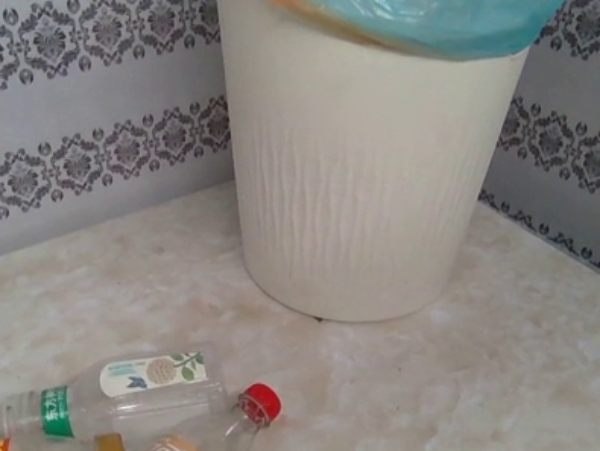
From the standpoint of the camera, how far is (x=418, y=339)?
54.5 cm

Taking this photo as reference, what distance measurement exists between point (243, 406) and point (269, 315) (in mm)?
138

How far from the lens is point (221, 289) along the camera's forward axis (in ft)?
1.944

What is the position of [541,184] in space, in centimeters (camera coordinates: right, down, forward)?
(29.3, -4.8, 74.9)

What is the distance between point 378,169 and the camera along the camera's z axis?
44.9 centimetres

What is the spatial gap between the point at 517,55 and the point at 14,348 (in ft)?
1.552

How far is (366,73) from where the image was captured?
15.84 inches

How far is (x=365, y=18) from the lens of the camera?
378 millimetres

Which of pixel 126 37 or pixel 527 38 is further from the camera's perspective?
pixel 126 37

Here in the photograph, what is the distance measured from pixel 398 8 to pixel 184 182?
43.3 centimetres

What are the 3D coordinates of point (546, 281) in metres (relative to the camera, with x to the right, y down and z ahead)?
(0.251, 0.058, 0.621)

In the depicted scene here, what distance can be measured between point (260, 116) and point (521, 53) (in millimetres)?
191

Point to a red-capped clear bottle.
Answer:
(157, 387)

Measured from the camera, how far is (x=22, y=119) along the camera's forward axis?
59.0 cm

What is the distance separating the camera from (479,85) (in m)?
0.423

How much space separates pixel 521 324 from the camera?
0.568 metres

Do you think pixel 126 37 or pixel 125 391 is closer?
pixel 125 391

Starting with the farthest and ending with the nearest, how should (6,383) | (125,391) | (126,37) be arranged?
(126,37), (6,383), (125,391)
